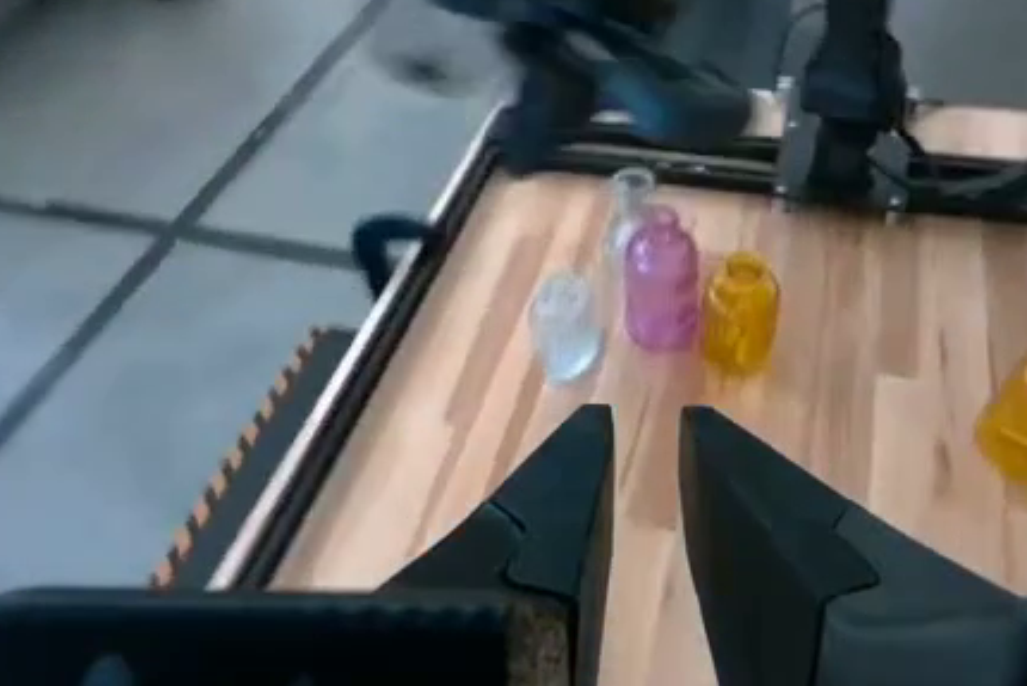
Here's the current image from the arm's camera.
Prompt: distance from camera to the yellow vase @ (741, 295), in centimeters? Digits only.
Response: 60.2

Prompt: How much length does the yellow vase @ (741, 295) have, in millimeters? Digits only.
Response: 101

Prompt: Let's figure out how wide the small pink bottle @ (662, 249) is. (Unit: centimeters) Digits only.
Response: 5.8

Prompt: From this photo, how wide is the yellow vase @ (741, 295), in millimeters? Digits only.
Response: 58

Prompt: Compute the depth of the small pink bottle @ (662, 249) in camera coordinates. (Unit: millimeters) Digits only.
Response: 614

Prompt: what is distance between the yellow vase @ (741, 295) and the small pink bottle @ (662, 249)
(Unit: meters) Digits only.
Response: 0.071

